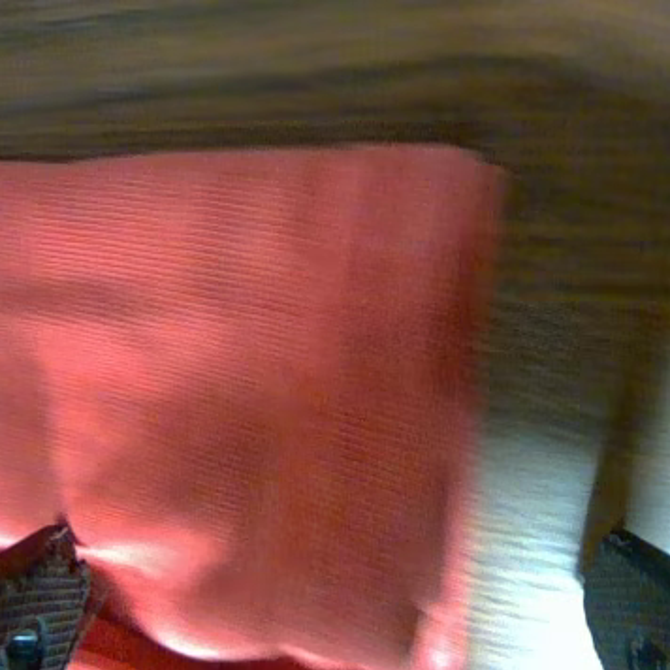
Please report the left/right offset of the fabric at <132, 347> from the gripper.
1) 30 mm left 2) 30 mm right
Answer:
1)
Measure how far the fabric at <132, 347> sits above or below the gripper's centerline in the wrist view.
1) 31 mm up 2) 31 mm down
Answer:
1)
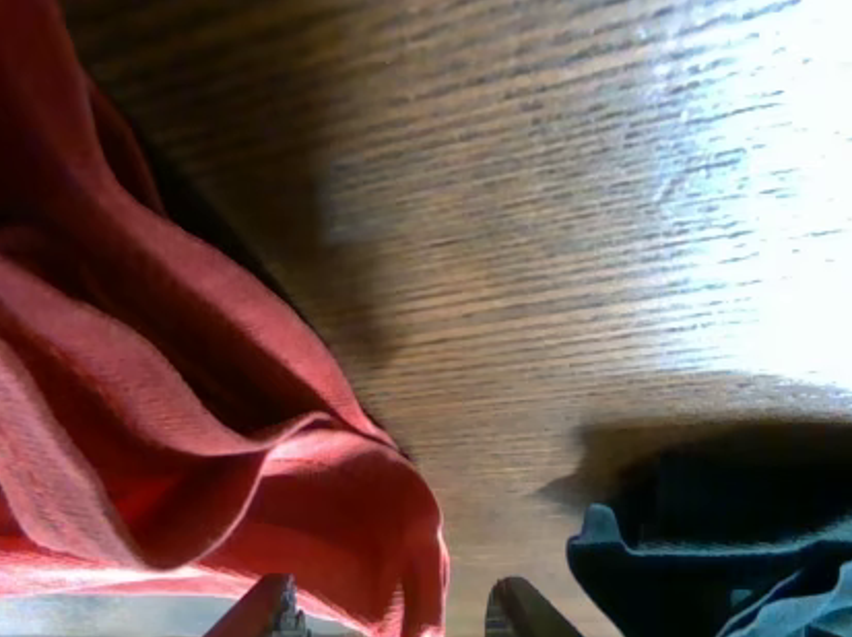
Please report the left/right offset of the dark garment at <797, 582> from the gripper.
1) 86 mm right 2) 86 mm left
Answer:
1)
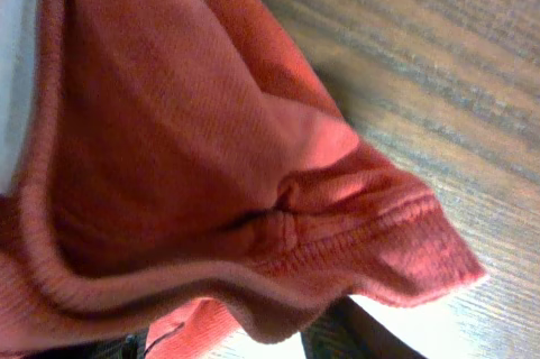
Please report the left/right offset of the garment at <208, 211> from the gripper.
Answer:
4 mm left
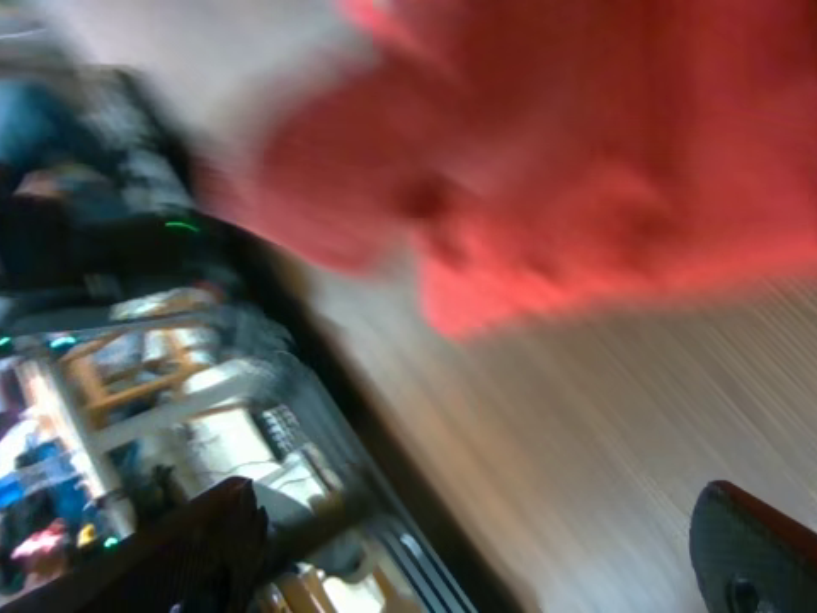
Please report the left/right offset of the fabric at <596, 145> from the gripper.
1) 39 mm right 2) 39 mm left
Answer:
1)
